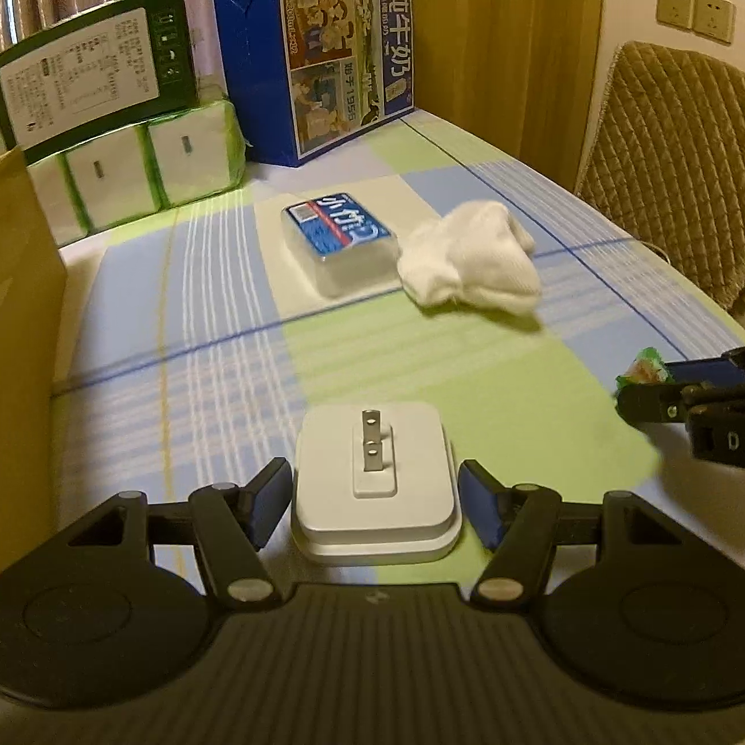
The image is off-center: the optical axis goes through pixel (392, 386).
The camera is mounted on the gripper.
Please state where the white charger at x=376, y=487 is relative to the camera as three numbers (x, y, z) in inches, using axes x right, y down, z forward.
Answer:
0.0, 1.6, 5.3
